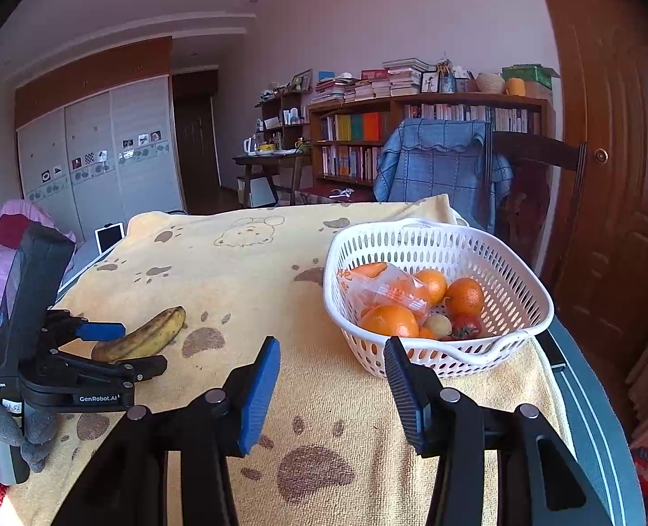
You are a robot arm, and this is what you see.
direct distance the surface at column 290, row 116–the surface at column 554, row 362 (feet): 8.5
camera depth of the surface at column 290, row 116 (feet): 7.4
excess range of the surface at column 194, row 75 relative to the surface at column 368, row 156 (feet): 6.9
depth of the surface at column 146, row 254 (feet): 1.4
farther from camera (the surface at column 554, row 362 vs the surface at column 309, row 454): surface at column 554, row 362
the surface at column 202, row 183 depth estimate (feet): 15.4
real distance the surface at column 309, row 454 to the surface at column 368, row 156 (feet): 5.7
